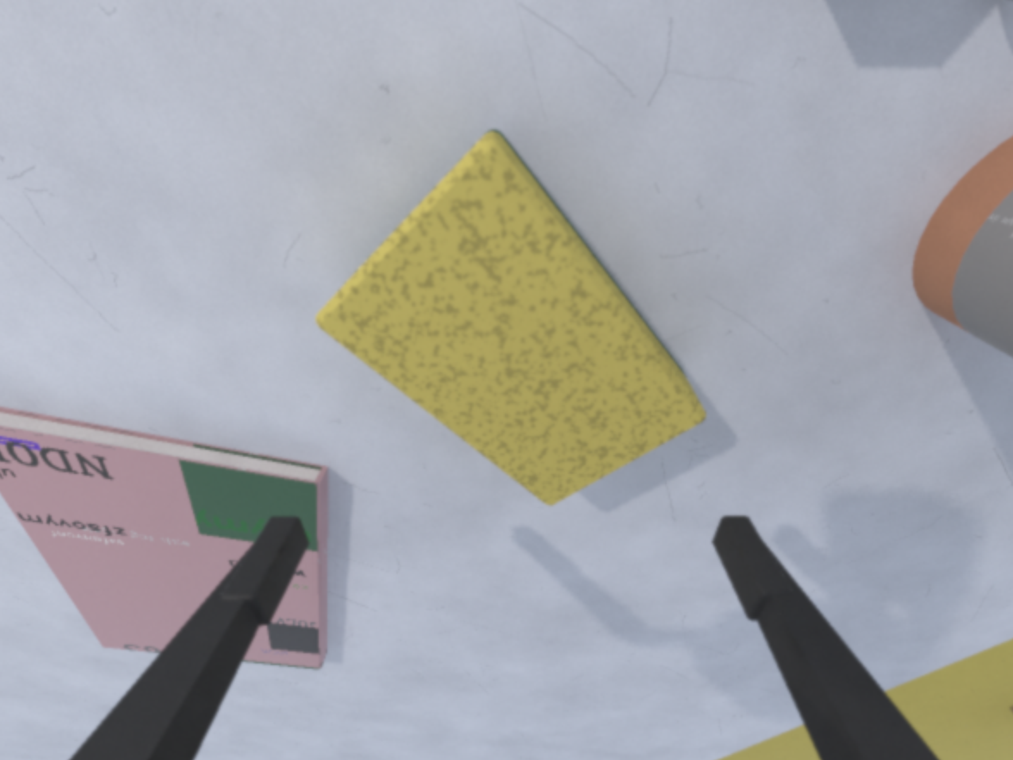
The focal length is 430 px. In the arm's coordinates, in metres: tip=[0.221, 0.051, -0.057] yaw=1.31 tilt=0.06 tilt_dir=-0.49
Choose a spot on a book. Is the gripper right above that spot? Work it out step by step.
Book: pixel (157, 526)
Where the gripper would land: (516, 449)
Offset right in the image ≈ -0.150 m
Offset up in the image ≈ -0.063 m
Image right, in the arm's axes = (cos(yaw), sin(yaw)) = (cos(1.31), sin(1.31)) = (0.258, 0.966)
Image up, in the arm's axes = (-sin(yaw), cos(yaw)) = (-0.966, 0.258)
Move = offset right × image right + offset up × image up = -0.150 × (0.258, 0.966) + (-0.063) × (-0.966, 0.258) = (0.022, -0.161) m
Goal = tip + move = (0.221, 0.051) + (0.022, -0.161) = (0.243, -0.110) m
Length of the move = √(0.022² + (-0.161)²) = 0.162 m
Lined up (within 0.02 m)? 0.162 ≥ 0.02, so no
